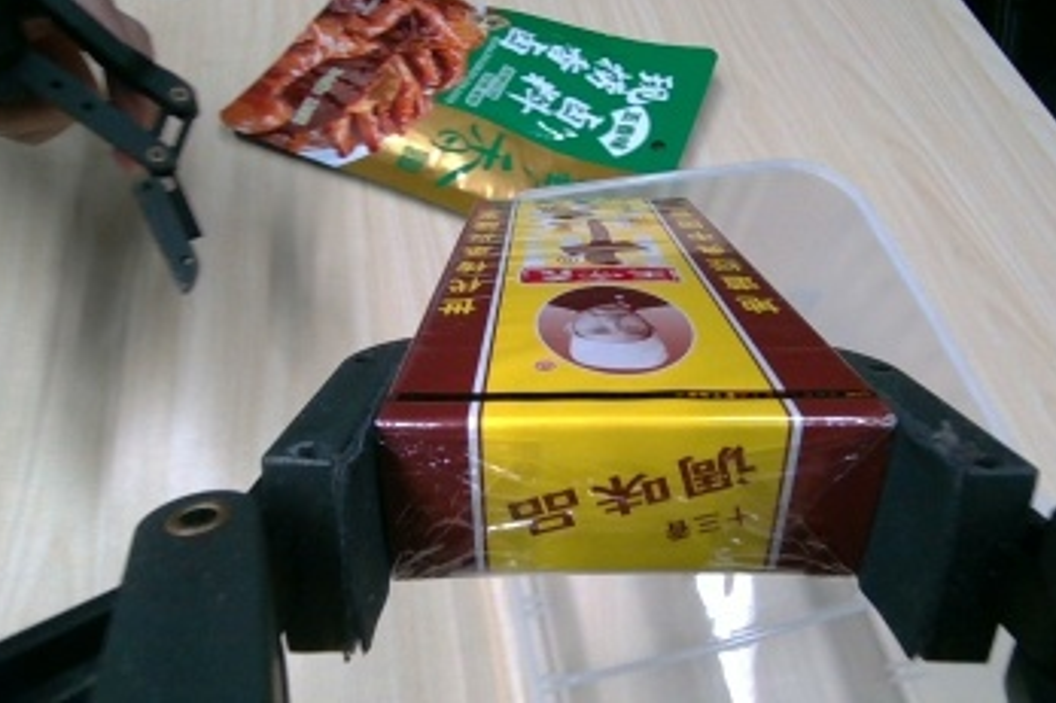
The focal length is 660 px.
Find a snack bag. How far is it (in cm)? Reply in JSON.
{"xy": [470, 101], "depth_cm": 35.0}
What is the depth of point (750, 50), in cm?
41.3
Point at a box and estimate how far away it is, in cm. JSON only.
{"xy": [631, 424], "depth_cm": 7.2}
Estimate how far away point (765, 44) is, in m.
0.418
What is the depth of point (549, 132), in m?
0.350
